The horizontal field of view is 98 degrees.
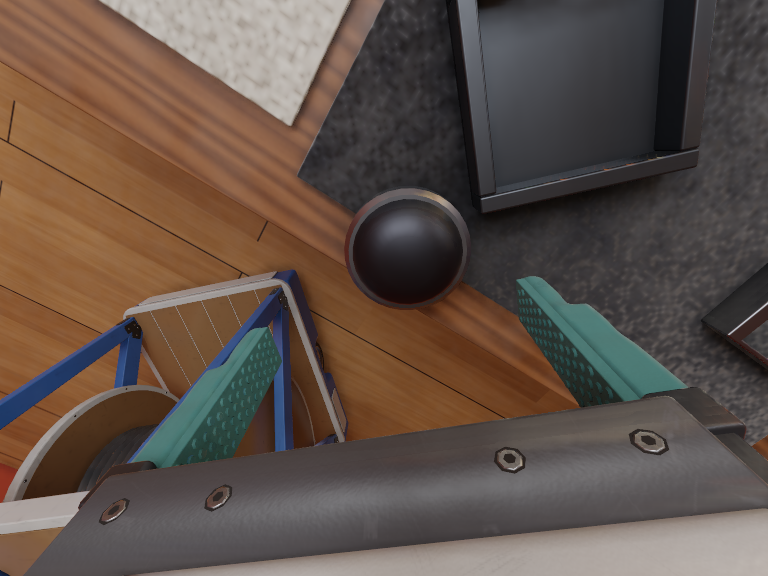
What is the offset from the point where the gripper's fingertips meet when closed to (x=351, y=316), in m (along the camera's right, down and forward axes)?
(-0.119, 0.086, 1.043)

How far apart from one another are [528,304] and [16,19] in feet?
1.312

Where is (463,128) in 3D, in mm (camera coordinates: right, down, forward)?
(60, -121, 254)

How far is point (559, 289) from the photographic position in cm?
30.7

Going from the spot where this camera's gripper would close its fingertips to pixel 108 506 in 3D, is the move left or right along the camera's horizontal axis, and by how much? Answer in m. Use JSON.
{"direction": "left", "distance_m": 0.055}

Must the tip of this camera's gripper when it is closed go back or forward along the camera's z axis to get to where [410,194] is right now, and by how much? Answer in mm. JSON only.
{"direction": "forward", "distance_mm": 92}

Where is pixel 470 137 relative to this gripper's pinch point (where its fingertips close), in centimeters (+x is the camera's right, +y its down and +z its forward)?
(5.7, -12.1, 8.4)

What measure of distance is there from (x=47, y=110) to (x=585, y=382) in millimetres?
1443

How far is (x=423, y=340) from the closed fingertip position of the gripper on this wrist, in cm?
109.6

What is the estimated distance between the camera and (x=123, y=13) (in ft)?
0.777

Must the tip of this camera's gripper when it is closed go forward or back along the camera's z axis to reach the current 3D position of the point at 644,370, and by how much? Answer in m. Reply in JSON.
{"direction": "back", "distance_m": 0.072}

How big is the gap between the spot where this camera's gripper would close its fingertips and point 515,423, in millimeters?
95

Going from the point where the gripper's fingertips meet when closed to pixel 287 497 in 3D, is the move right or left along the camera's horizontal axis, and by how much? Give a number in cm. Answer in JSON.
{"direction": "left", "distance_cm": 1.9}

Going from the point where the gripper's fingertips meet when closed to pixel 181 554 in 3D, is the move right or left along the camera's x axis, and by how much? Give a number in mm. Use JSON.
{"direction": "left", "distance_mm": 34}

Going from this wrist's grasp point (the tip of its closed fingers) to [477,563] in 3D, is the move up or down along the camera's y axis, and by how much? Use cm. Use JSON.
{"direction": "down", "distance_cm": 1.8}

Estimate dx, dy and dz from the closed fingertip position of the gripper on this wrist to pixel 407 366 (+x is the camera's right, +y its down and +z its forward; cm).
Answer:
(8.6, 28.2, 112.0)

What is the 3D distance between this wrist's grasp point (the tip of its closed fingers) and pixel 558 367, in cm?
6.9

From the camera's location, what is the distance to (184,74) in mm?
256

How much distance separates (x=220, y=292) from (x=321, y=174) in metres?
0.861

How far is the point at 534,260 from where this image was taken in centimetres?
29.7
